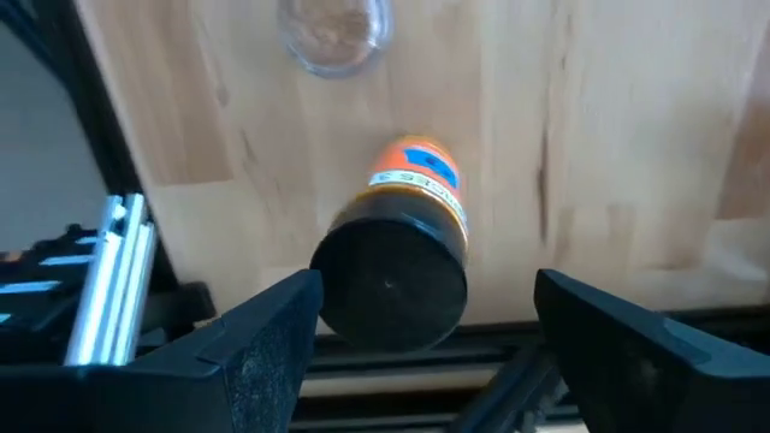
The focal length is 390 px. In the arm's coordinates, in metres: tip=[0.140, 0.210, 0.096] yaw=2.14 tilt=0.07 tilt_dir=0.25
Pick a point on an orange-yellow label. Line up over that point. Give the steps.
Orange-yellow label: pixel (415, 164)
Where the gripper would land: (430, 285)
Offset right in the picture ~ -0.003 m
Offset up in the picture ~ 0.020 m
Picture right, in the arm's axes = (cos(yaw), sin(yaw)) = (cos(2.14), sin(2.14)) = (-0.539, 0.842)
Picture up, in the arm's axes = (-sin(yaw), cos(yaw)) = (-0.842, -0.539)
Move = offset right * picture right + offset up * picture up = -0.003 * (-0.539, 0.842) + 0.020 * (-0.842, -0.539) = (-0.015, -0.013) m
Target = tip + move = (0.140, 0.210) + (-0.015, -0.013) = (0.125, 0.197) m
Length of the move = sqrt((-0.015)**2 + (-0.013)**2) = 0.01985 m
Lined up before the move (within 0.02 m)? 0.01985 < 0.02, so yes
